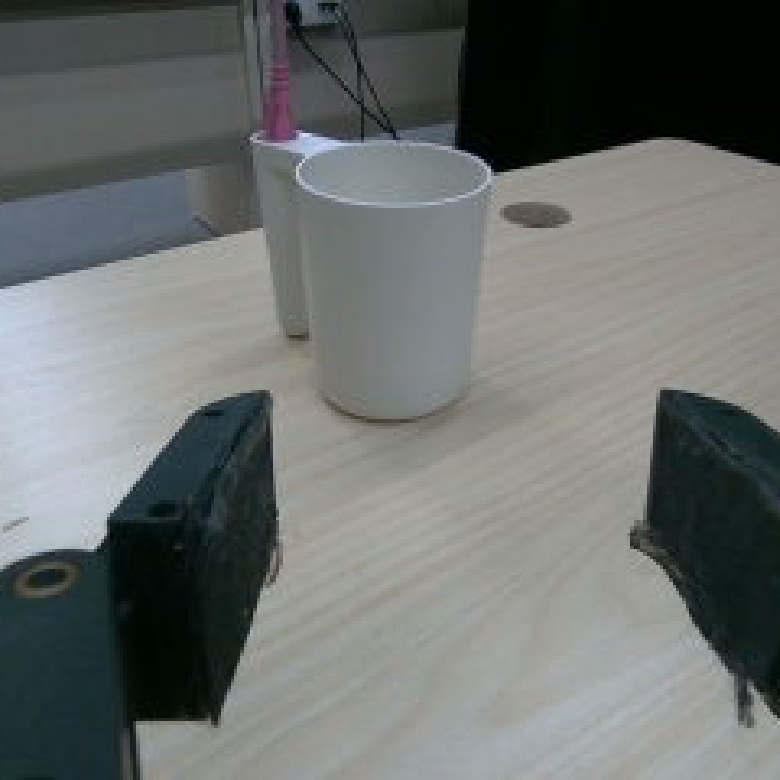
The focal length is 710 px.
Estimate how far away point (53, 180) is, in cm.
145.3
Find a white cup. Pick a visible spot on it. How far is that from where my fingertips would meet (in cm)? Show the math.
Where the fingertips would meet: at (464, 437), depth ≈ 11.4 cm
White cup: at (394, 277), depth ≈ 25.3 cm
Ahead = object depth − fingertip depth = 25.3 − 11.4 = 13.9 cm
Right of the fingertips ≈ -1.3 cm
Down from the fingertips ≈ -4.8 cm
Total distance = √(ahead² + right² + down²) = √(13.9² + (-1.3)² + (-4.8)²) = 14.8 cm
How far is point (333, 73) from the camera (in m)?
1.630
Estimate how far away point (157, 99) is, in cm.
148.1
